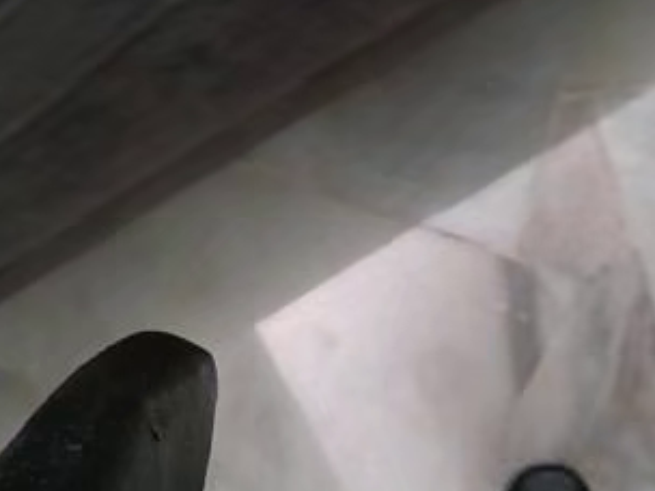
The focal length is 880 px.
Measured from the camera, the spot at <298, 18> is 36 cm away.
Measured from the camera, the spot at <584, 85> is 65 cm away.
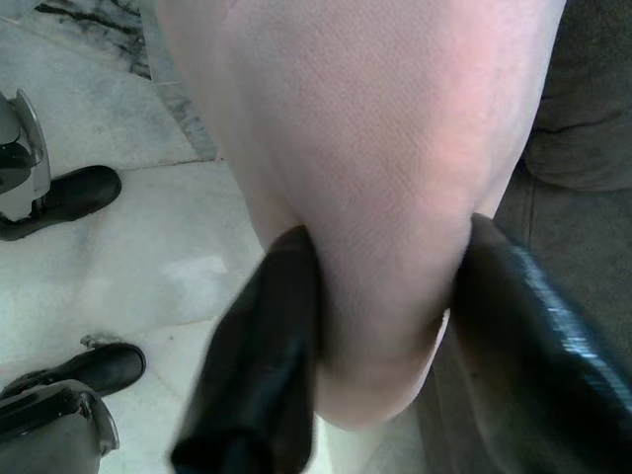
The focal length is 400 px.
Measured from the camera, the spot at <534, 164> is 26 cm away.
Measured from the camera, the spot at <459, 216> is 7 cm away.
